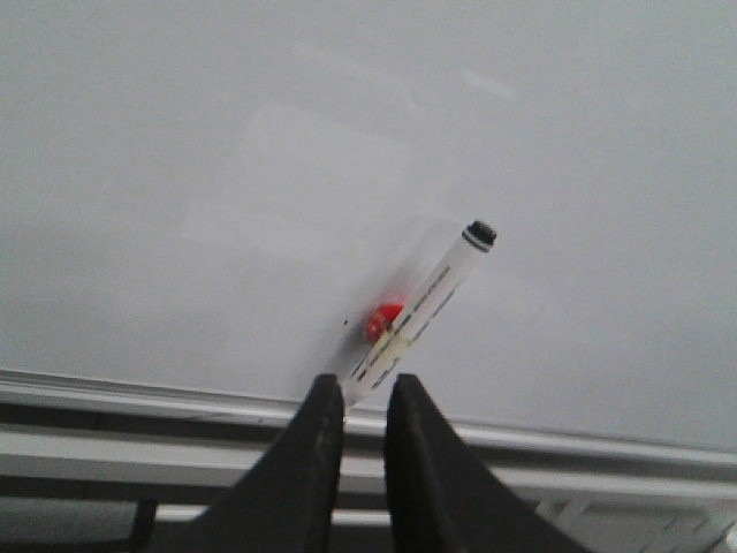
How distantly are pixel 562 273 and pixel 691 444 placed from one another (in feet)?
0.750

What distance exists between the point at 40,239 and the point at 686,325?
1.179ft

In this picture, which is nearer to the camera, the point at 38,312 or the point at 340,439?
the point at 340,439

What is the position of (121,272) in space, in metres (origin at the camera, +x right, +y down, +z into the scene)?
(-0.112, 0.009, 0.258)

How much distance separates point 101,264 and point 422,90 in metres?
0.160

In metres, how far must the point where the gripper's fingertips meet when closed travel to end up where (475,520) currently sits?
0.051

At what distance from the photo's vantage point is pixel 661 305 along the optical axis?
1.121 feet

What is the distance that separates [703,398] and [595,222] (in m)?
0.199

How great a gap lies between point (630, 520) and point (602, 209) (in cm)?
33.7

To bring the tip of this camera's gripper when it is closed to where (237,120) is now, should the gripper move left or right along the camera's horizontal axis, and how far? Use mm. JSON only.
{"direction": "left", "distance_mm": 53}

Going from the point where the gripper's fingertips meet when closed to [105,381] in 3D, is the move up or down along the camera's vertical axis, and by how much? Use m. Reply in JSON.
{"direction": "down", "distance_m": 0.032}

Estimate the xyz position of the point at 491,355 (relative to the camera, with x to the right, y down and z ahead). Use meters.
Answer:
(0.072, 0.060, 0.336)

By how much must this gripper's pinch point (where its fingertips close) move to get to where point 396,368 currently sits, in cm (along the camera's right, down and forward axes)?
(1.6, 3.3, 21.2)

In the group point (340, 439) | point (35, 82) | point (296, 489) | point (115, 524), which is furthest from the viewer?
point (115, 524)

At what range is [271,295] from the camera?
281 mm

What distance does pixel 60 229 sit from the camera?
0.795 ft

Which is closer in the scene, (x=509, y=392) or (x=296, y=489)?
(x=296, y=489)

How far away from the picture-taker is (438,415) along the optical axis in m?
0.095

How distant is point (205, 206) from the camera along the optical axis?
9.80 inches

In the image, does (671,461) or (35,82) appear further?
(671,461)

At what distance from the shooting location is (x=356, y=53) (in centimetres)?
22.7

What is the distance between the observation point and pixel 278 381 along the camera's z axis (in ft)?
1.031

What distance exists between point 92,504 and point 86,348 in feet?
0.410

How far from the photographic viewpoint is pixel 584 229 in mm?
298

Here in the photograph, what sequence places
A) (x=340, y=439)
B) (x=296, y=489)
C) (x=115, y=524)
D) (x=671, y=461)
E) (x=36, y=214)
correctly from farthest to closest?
(x=671, y=461), (x=115, y=524), (x=36, y=214), (x=340, y=439), (x=296, y=489)

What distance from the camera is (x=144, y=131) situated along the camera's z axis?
22.7 centimetres

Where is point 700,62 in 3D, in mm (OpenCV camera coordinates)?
(150, -86, 260)
